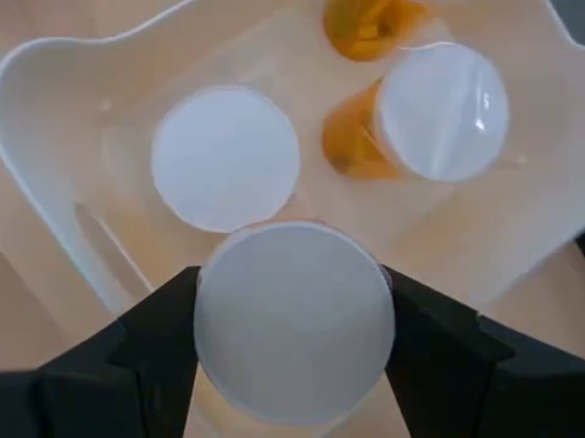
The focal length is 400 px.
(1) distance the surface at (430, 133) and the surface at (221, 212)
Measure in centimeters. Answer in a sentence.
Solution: The estimated distance from the surface at (221, 212) to the surface at (430, 133) is 7.0cm.
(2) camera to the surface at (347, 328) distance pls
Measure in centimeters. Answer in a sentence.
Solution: The surface at (347, 328) is at a depth of 8.5cm.
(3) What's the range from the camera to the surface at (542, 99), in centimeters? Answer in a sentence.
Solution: The camera is separated from the surface at (542, 99) by 17.6cm.
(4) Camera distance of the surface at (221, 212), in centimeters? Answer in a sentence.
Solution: The surface at (221, 212) is at a depth of 11.9cm.
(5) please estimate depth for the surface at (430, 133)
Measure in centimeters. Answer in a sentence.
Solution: The depth of the surface at (430, 133) is 12.9cm.
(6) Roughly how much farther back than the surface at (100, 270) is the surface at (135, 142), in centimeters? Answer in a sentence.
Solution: The additional distance from the camera to the surface at (135, 142), beyond the surface at (100, 270), is 6.7cm.
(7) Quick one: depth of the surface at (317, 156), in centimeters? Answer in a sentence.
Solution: From where the picture was taken, the surface at (317, 156) is about 19.5cm away.
